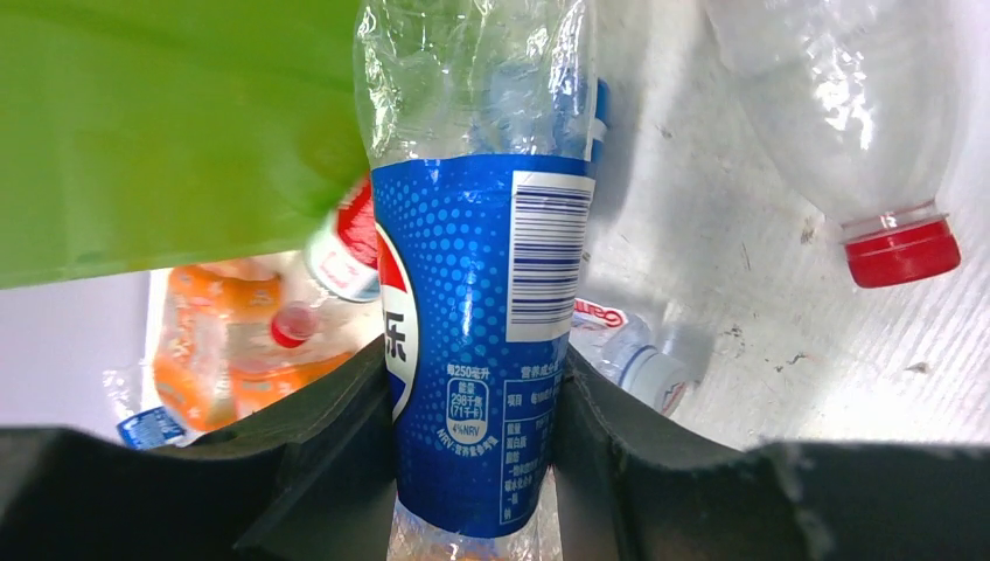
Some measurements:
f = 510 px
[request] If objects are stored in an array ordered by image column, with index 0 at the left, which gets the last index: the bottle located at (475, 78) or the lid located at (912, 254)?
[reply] the lid
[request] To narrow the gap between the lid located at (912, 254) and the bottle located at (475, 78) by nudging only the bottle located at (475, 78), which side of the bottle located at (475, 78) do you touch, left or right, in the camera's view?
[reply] left
